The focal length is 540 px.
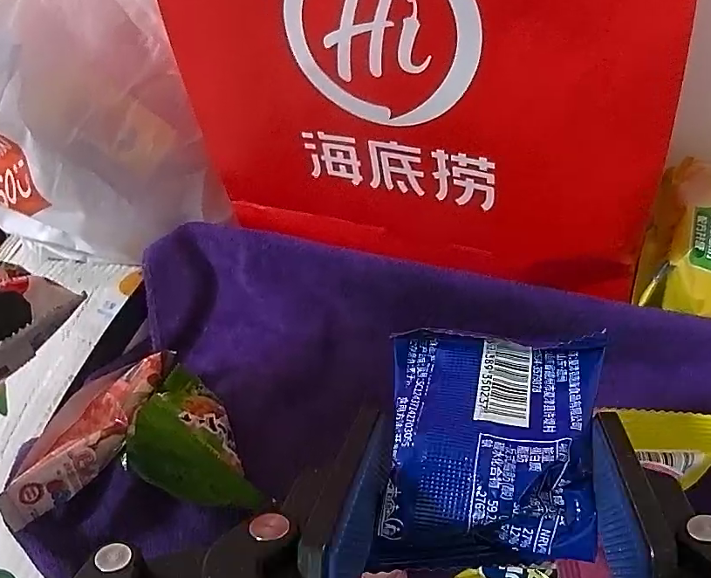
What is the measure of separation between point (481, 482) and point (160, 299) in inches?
9.66

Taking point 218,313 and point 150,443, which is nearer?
point 150,443

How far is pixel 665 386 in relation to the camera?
212 mm

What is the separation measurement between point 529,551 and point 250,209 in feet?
0.828

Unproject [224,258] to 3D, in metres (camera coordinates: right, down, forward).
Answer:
(-0.078, -0.018, 0.311)

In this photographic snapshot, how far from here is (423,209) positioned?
241mm

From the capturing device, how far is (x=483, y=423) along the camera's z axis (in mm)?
107

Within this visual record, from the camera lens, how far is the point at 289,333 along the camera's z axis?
28.7 centimetres

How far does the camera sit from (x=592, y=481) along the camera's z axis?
0.094m

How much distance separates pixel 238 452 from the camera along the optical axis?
250 mm

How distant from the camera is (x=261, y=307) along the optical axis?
29.8 centimetres

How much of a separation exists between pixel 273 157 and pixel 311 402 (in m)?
0.122

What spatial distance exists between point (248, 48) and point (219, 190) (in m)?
0.134

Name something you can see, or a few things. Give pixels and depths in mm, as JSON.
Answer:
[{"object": "blue snack packet", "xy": [490, 455], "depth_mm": 102}, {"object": "towel", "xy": [477, 303], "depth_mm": 250}, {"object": "red-and-green packet", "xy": [137, 441], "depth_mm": 207}]

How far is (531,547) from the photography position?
0.297 feet

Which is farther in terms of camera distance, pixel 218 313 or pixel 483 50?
pixel 218 313

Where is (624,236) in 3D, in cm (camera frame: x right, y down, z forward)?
(10.9, -2.2, 19.9)

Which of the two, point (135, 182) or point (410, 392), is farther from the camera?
point (135, 182)
